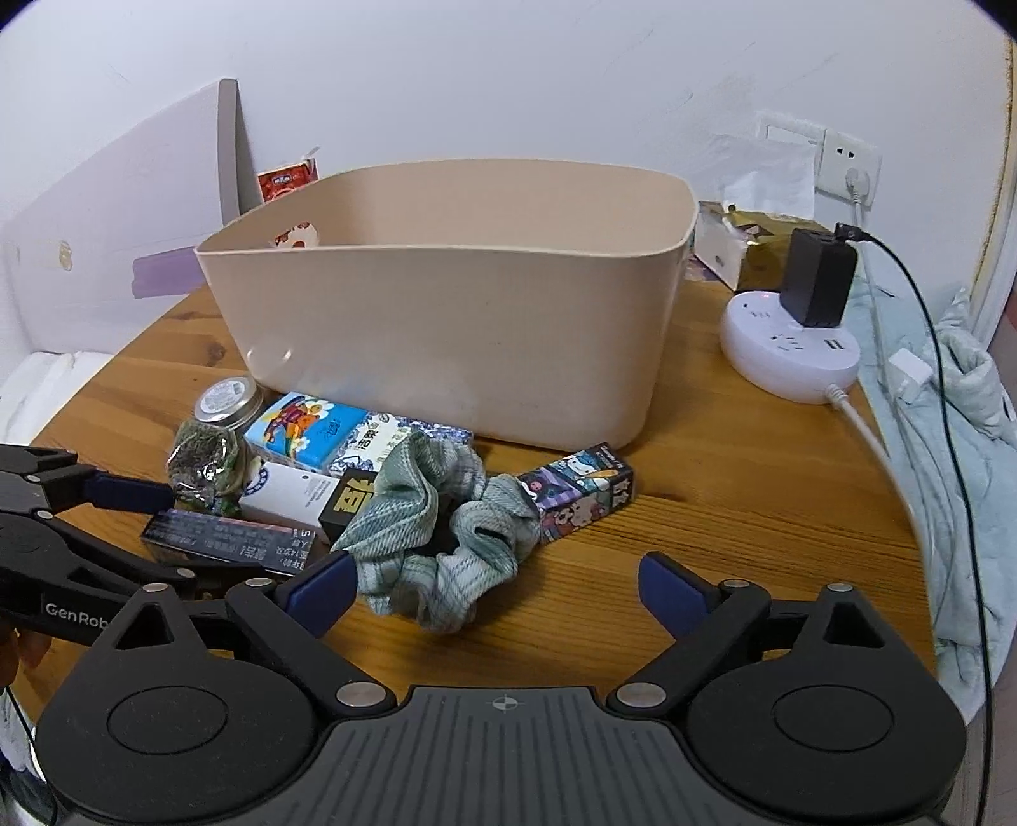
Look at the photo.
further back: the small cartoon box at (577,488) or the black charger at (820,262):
the black charger
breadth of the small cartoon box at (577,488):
3 centimetres
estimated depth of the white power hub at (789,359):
26 centimetres
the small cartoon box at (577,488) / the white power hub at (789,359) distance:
18 centimetres
